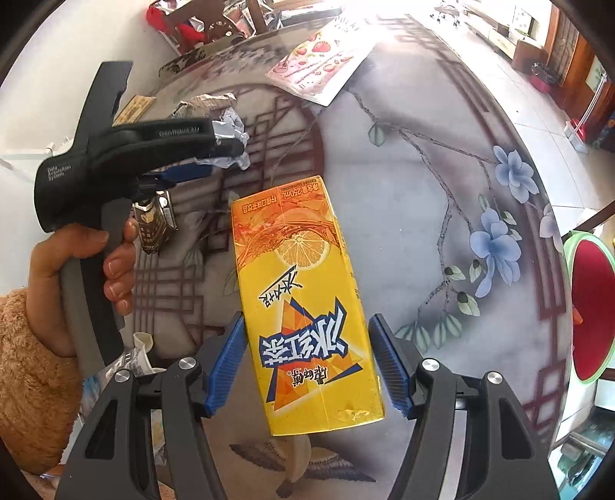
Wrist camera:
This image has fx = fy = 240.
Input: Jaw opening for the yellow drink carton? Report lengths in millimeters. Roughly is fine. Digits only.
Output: 56
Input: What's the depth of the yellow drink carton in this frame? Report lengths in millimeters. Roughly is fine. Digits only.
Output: 109
